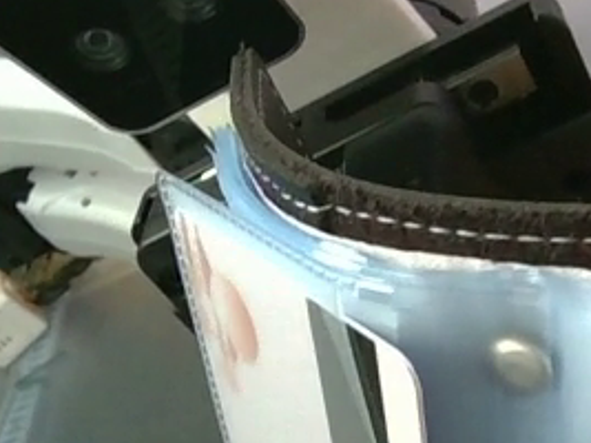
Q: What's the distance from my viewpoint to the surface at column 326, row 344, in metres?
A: about 0.087 metres
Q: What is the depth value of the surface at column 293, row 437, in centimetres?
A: about 10.1 centimetres
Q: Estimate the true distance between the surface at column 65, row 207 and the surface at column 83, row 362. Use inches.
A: about 13.0 inches
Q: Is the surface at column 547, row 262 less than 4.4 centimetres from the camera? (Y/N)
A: N
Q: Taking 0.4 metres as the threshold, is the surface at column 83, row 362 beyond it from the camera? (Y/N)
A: Y
